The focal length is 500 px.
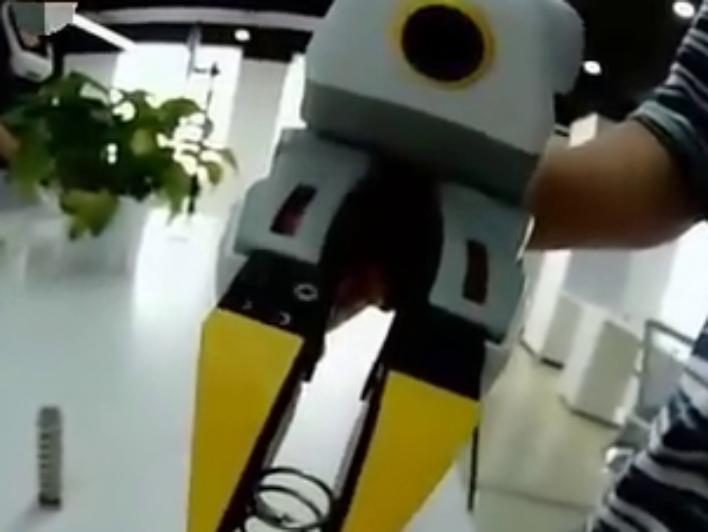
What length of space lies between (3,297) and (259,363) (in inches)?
22.62

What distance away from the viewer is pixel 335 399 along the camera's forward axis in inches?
17.91

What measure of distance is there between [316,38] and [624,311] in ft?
15.902

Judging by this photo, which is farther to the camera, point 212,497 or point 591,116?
point 591,116

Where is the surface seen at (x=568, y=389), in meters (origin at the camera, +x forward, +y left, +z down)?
(3.526, -1.683, 0.846)

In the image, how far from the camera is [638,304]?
4114 millimetres

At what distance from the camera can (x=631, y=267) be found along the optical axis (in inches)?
168.98

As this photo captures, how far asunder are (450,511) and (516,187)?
24.7 cm

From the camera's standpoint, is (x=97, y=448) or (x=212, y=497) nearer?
(x=212, y=497)

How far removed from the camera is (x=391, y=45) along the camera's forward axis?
0.134m

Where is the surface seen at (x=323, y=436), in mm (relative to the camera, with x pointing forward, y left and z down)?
(373, 22, 133)

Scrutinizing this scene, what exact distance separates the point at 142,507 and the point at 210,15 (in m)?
5.554

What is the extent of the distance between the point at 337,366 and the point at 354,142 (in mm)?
421

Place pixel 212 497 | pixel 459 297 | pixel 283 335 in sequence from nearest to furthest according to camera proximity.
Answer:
pixel 212 497
pixel 283 335
pixel 459 297

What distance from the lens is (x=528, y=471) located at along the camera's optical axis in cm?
227.1

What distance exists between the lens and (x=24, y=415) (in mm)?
278

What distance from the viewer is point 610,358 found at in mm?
3307

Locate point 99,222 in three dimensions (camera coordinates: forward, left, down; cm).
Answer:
(68.1, 37.3, -8.0)

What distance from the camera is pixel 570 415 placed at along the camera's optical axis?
3.382 metres

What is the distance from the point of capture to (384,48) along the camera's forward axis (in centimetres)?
13.6

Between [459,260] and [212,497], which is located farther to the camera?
[459,260]

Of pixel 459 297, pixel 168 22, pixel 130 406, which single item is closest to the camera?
pixel 459 297

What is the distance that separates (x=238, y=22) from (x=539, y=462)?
497.0cm
